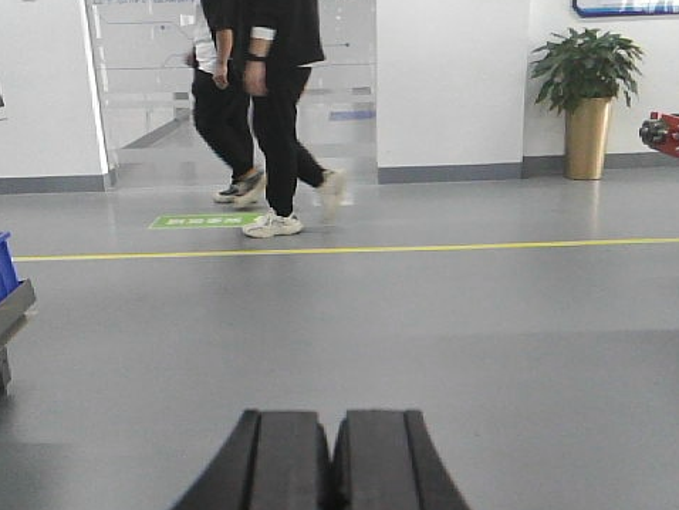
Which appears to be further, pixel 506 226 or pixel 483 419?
pixel 506 226

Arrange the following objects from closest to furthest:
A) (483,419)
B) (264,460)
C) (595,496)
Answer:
(264,460)
(595,496)
(483,419)

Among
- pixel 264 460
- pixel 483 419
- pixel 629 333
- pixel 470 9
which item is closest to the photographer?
pixel 264 460

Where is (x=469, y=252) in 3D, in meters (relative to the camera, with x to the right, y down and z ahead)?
(0.589, -0.012, 3.203)

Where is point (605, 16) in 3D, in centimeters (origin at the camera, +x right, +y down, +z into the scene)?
(168.4, -151.3, 453.7)

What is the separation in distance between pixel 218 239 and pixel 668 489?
2416 mm

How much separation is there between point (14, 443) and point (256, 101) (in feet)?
6.14

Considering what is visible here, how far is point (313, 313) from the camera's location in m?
2.57

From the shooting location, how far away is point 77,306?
2688 mm

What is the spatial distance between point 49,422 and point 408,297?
135.3 cm

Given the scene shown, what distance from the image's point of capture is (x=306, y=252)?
10.703ft

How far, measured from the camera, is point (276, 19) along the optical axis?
2.97 meters

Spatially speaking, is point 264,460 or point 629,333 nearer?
point 264,460

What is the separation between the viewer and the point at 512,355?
2206mm

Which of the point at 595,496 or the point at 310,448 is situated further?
the point at 595,496

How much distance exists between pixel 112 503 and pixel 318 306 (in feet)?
3.98

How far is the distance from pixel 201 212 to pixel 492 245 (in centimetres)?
168.6

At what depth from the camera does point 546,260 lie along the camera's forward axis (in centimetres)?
306.6

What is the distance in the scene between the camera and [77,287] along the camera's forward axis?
288.6 centimetres

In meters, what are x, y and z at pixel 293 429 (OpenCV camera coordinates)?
(-0.007, 0.027, 0.107)

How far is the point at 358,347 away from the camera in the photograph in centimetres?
228.3

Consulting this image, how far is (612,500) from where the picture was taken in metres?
1.55

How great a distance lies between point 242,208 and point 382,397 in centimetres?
234.0
